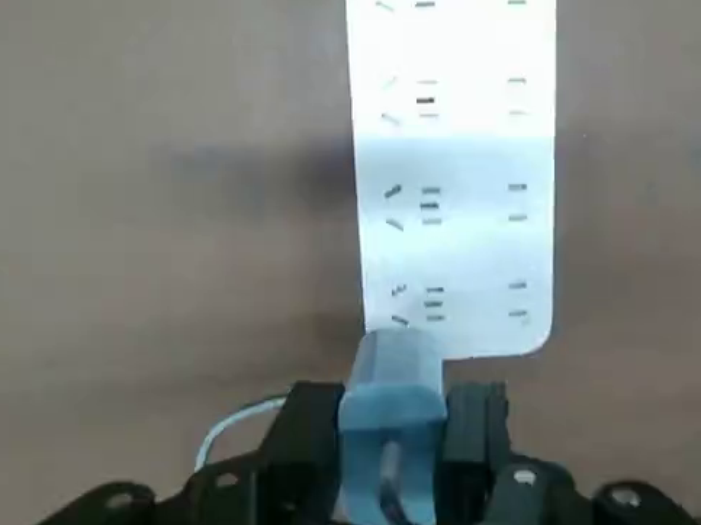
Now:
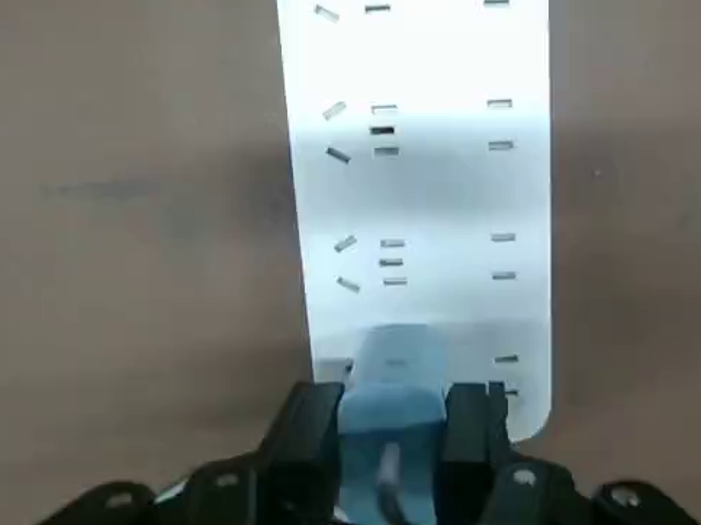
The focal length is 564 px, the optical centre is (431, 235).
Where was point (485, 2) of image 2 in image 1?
[508, 1]
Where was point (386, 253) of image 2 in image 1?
[425, 199]
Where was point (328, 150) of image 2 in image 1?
[382, 115]
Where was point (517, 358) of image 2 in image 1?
[525, 286]
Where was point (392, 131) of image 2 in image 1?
[433, 101]
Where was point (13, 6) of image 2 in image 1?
out of view
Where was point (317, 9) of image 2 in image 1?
[377, 3]
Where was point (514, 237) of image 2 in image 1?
[526, 187]
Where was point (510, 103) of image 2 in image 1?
[524, 82]
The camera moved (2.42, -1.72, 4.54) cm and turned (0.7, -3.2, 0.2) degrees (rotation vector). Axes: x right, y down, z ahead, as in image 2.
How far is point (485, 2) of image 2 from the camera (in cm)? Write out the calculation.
Match in image 1: (508, 1)
Lens distortion: small
Corrected for the turn = (508, 1) rotated by (-0.7, 3.2, -0.2) degrees = (539, 7)
Shift in x = 539 − 485 = 54 px
Pixels from centre = 539 − 431 = 108 px
Depth = (focal length × move right − pixels from centre × move ahead) ÷ shift = (564 × 2.42 − 108 × 4.54) ÷ 54 = (1364.88 − 490.32) ÷ 54 = 874.56 ÷ 54 = 16.2 cm
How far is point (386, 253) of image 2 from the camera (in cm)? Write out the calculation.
Match in image 1: (425, 199)
Lens distortion: small
Corrected for the turn = (425, 199) rotated by (-0.7, 3.2, -0.2) degrees = (456, 206)
Shift in x = 456 − 386 = 70 px
Pixels from centre = 456 − 431 = 25 px
Depth = (focal length × move right − pixels from centre × move ahead) ÷ shift = (564 × 2.42 − 25 × 4.54) ÷ 70 = (1364.88 − 113.5) ÷ 70 = 1251.38 ÷ 70 = 17.9 cm
